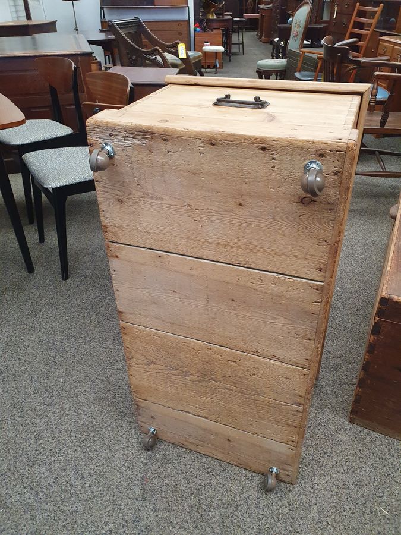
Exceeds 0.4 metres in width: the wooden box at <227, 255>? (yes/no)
yes
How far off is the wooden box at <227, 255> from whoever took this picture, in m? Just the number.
1.37
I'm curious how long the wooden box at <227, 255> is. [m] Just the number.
0.91
